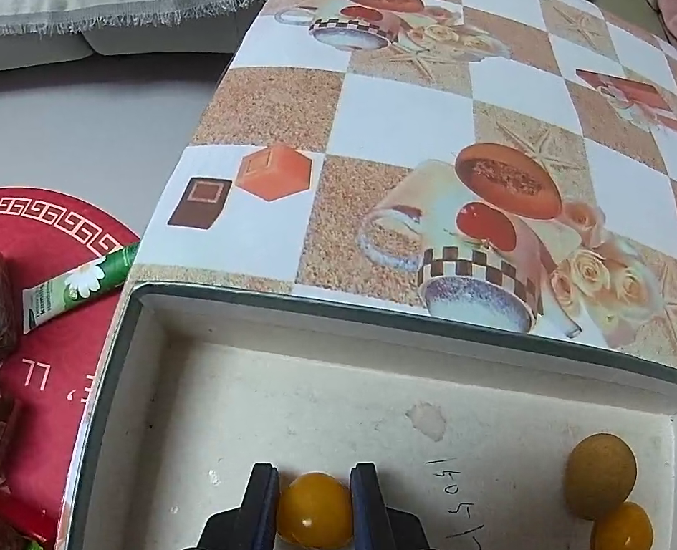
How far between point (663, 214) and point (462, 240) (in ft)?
0.452

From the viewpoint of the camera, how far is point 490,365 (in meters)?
0.128

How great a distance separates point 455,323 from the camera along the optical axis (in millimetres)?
117

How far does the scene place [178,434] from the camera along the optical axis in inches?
4.93

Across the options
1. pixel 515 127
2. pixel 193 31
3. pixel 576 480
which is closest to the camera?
pixel 576 480

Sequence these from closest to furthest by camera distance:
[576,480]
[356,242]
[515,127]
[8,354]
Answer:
[576,480], [356,242], [515,127], [8,354]

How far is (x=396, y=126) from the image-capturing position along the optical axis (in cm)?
20.1

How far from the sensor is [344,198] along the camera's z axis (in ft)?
0.581

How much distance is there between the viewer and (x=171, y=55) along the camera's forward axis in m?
1.087

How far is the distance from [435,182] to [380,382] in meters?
0.093

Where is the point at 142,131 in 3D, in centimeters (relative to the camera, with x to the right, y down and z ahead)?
(-45.7, -36.3, 95.3)

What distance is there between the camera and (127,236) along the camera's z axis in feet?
1.268

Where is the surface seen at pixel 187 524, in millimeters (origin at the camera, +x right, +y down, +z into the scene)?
(-46, 73, 112)

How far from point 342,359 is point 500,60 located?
221mm

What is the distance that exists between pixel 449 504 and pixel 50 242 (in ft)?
1.427

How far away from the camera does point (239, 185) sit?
0.178 metres

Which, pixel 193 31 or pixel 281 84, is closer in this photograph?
pixel 281 84

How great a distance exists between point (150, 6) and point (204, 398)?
2.866 feet

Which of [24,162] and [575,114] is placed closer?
[575,114]

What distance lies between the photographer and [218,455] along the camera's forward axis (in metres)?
0.123

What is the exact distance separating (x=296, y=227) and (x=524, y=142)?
12.7 cm

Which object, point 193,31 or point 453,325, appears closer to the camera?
point 453,325

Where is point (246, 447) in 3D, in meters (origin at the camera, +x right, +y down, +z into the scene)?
(-0.028, 0.052, 0.125)
